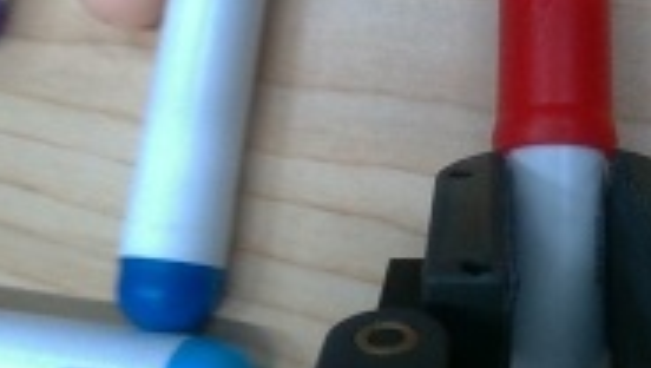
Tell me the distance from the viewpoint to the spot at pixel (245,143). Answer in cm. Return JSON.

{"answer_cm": 13.2}

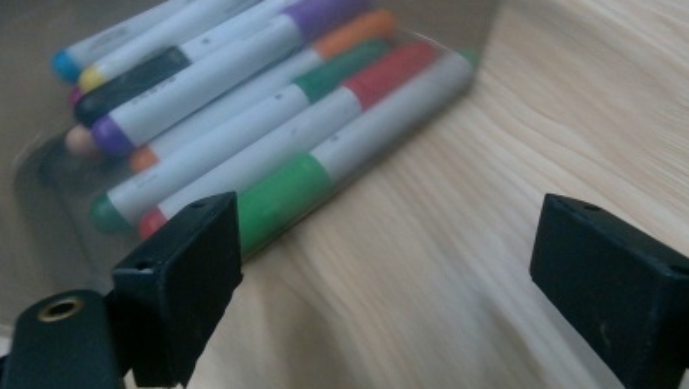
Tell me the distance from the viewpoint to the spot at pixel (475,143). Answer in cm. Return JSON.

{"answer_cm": 15.3}

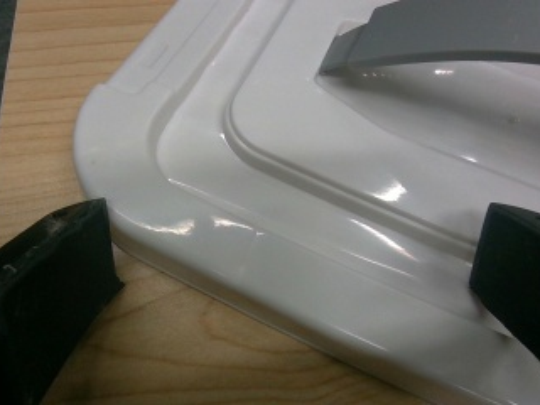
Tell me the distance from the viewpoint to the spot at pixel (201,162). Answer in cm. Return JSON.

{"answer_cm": 11.0}

